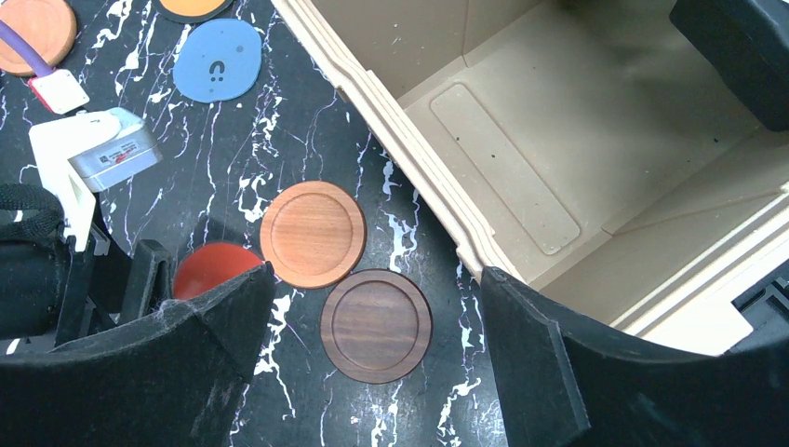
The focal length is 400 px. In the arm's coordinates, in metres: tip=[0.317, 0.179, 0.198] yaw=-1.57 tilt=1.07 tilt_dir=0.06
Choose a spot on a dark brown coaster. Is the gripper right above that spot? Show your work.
Dark brown coaster: at (377, 326)
Where the gripper would land: (409, 292)
Offset right in the picture ≈ -0.026 m
Offset up in the picture ≈ -0.025 m
Picture right, in the arm's axes = (cos(yaw), sin(yaw)) = (cos(-1.57), sin(-1.57)) = (0.001, -1.000)
Picture up, in the arm's axes = (-sin(yaw), cos(yaw)) = (1.000, 0.001)
Move = offset right × picture right + offset up × picture up = -0.026 × (0.001, -1.000) + (-0.025) × (1.000, 0.001) = (-0.025, 0.026) m
New position = tip + move = (0.317, 0.179) + (-0.025, 0.026) = (0.292, 0.205) m
Distance to move = √((-0.025)² + 0.026²) = 0.036 m
Lined up (within 0.02 m)? 0.036 ≥ 0.02, so no
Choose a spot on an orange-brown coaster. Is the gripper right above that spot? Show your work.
Orange-brown coaster: at (313, 234)
Where the gripper would land: (409, 292)
Offset right in the picture ≈ -0.079 m
Offset up in the picture ≈ 0.050 m
Picture right, in the arm's axes = (cos(yaw), sin(yaw)) = (cos(-1.57), sin(-1.57)) = (0.001, -1.000)
Picture up, in the arm's axes = (-sin(yaw), cos(yaw)) = (1.000, 0.001)
Move = offset right × picture right + offset up × picture up = -0.079 × (0.001, -1.000) + 0.050 × (1.000, 0.001) = (0.050, 0.079) m
New position = tip + move = (0.317, 0.179) + (0.050, 0.079) = (0.367, 0.258) m
Distance to move = √(0.050² + 0.079²) = 0.093 m
Lined up (within 0.02 m)? 0.093 ≥ 0.02, so no
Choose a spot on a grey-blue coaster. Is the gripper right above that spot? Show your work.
Grey-blue coaster: at (218, 61)
Where the gripper would land: (409, 292)
Offset right in the picture ≈ -0.176 m
Offset up in the picture ≈ 0.216 m
Picture right, in the arm's axes = (cos(yaw), sin(yaw)) = (cos(-1.57), sin(-1.57)) = (0.001, -1.000)
Picture up, in the arm's axes = (-sin(yaw), cos(yaw)) = (1.000, 0.001)
Move = offset right × picture right + offset up × picture up = -0.176 × (0.001, -1.000) + 0.216 × (1.000, 0.001) = (0.216, 0.176) m
New position = tip + move = (0.317, 0.179) + (0.216, 0.176) = (0.533, 0.355) m
Distance to move = √(0.216² + 0.176²) = 0.279 m
Lined up (within 0.02 m)? 0.279 ≥ 0.02, so no
